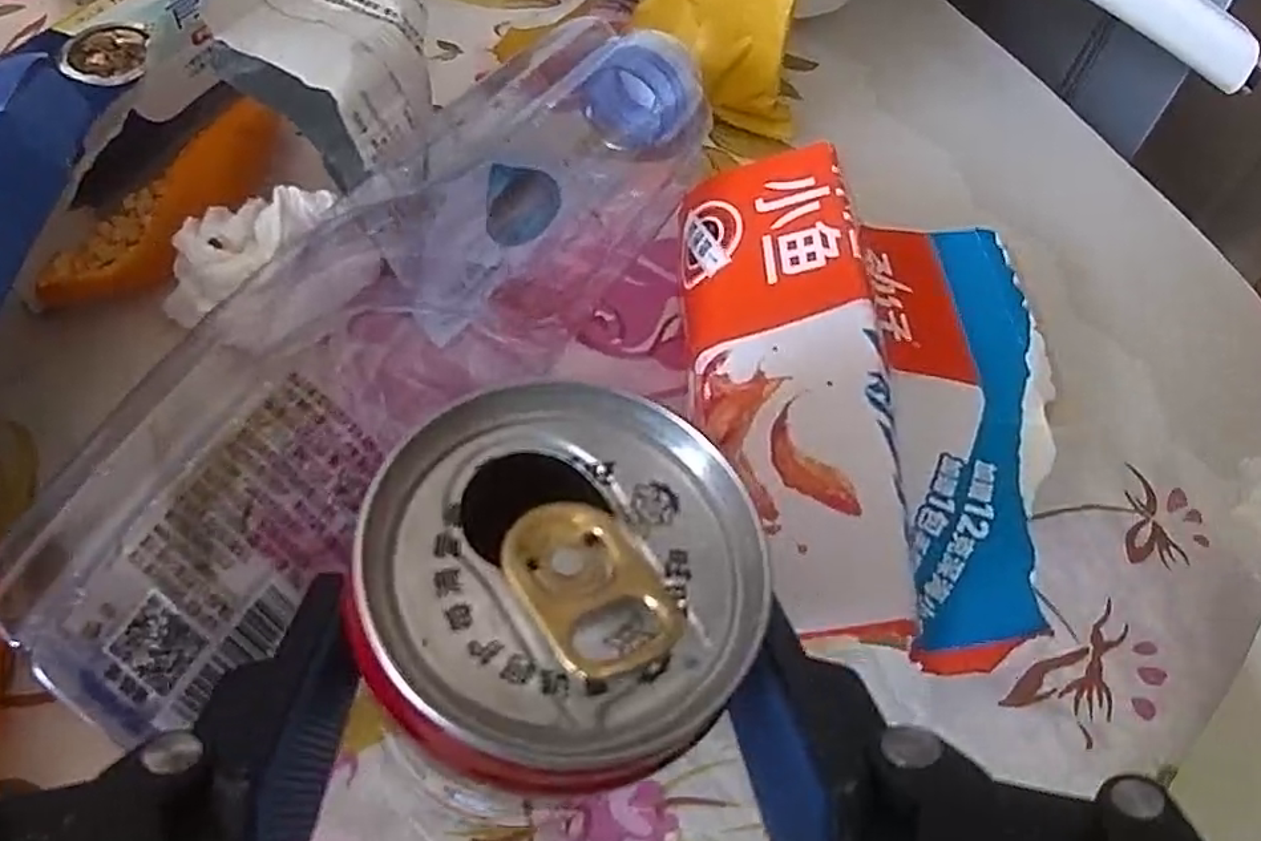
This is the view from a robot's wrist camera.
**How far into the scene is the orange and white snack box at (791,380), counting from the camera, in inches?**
6.4 inches

